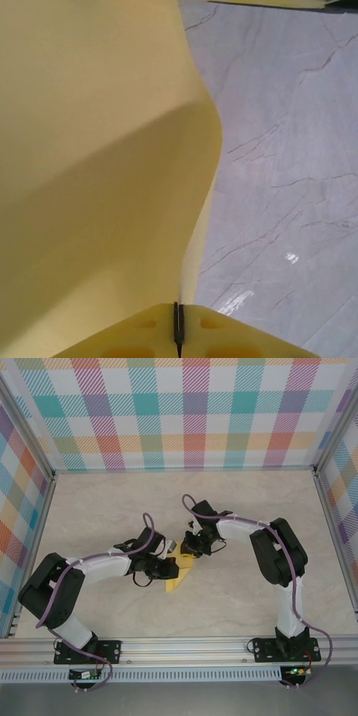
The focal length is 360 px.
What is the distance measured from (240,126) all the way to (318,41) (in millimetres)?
62

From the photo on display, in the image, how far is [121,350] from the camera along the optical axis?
6.8cm

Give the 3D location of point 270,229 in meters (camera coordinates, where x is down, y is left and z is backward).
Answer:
(0.023, -0.042, -0.166)

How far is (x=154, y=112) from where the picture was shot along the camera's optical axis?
12.2cm

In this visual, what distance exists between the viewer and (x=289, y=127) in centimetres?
16.4

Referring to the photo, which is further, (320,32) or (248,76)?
(320,32)

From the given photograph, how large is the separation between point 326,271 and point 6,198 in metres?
0.172

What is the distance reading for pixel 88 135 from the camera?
0.358ft

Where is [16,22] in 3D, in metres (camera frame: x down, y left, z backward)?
(-0.040, 0.042, -0.093)

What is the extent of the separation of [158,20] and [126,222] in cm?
6.7

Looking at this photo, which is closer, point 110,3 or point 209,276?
point 110,3

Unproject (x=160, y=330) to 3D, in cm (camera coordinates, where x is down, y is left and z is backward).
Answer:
(3.2, 0.4, -7.4)

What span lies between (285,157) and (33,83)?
0.366 ft

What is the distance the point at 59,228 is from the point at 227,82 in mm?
80

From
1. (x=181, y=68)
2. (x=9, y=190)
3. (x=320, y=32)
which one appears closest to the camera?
(x=9, y=190)

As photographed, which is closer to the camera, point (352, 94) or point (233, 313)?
point (233, 313)

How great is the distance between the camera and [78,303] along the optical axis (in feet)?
0.385

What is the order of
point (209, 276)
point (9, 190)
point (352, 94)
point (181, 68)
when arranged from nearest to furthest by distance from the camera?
point (9, 190) → point (181, 68) → point (209, 276) → point (352, 94)

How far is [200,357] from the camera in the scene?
64 millimetres

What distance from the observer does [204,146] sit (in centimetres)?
13.7

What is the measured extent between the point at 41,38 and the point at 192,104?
0.054 metres

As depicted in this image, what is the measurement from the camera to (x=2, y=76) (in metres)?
0.093

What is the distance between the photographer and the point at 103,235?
11.9 centimetres
